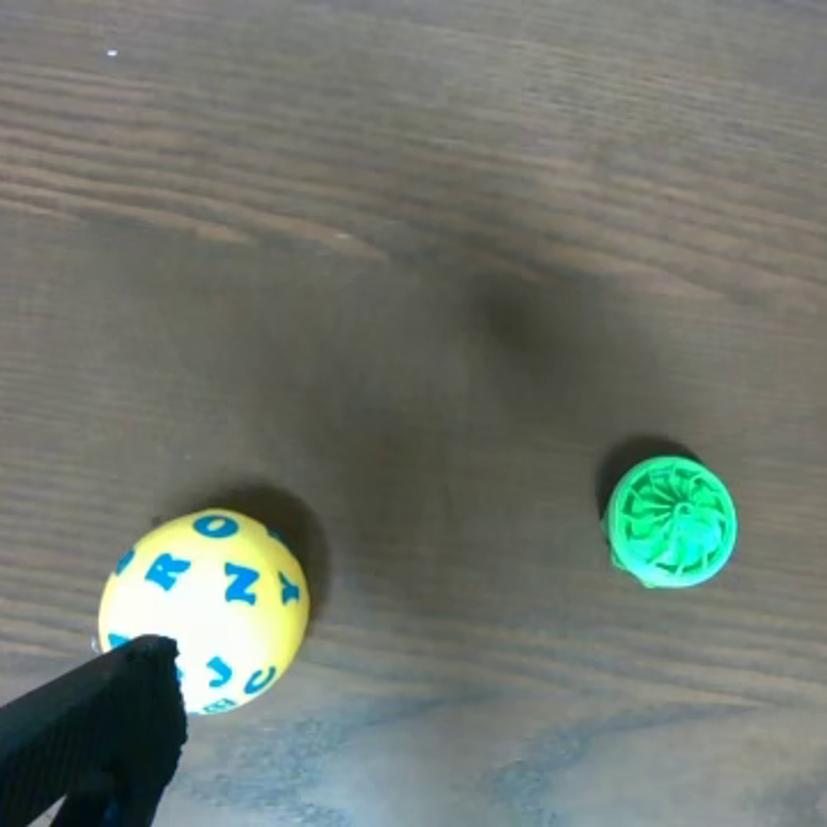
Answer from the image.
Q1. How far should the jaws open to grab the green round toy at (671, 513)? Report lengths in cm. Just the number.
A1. 5.2

